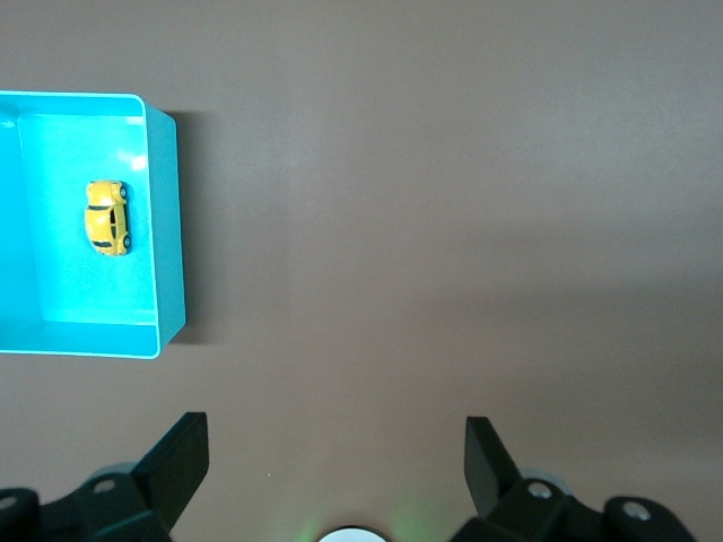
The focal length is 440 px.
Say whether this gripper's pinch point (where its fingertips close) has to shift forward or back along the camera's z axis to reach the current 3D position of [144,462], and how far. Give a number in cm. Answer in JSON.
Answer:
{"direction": "back", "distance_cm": 4.7}

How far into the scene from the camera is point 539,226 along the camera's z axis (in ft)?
2.009

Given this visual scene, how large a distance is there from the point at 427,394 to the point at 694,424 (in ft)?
1.350

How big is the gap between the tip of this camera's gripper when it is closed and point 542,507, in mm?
83

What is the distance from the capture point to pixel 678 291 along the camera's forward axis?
62.6 cm

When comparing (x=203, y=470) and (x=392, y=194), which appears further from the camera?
(x=392, y=194)

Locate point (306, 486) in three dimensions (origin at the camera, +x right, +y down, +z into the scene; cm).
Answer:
(-9.4, 33.9, 70.2)

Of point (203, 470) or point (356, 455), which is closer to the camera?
point (203, 470)

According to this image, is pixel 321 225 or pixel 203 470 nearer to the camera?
pixel 203 470

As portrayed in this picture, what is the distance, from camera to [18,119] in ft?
1.964

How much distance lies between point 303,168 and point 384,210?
0.415 ft

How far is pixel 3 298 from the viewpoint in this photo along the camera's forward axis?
0.593 metres

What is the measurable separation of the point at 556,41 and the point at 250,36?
40.1 cm

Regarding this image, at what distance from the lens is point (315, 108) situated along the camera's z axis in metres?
0.589

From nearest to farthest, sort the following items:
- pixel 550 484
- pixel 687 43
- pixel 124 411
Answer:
pixel 550 484 < pixel 687 43 < pixel 124 411

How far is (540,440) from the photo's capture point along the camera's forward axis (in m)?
0.677

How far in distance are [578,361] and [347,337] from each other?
34.7 centimetres

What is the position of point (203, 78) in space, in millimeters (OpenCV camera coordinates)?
(-217, -266, 585)

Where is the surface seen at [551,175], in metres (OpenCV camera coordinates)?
(0.257, -0.138, 0.599)

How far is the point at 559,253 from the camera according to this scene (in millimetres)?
619

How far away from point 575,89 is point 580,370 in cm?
39.9

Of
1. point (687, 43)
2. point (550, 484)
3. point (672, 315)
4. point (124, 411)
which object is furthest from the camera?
point (124, 411)

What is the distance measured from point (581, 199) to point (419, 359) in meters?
0.322

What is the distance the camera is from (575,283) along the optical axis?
62.7 centimetres

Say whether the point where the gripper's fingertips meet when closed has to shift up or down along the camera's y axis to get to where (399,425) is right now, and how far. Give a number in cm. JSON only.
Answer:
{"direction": "down", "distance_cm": 16.9}

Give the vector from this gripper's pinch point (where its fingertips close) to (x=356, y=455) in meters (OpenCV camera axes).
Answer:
(-0.003, 0.222, 0.525)

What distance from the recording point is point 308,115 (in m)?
0.591
